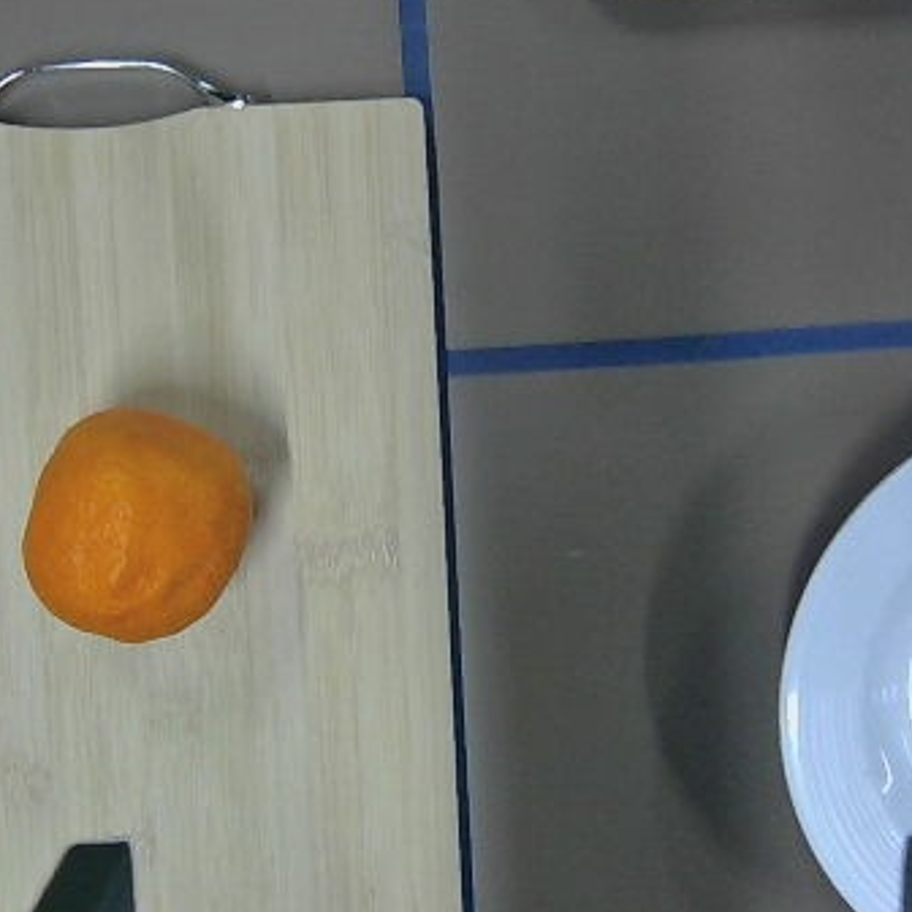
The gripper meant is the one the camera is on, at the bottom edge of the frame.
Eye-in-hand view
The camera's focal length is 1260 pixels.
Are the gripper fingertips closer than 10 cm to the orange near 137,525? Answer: No.
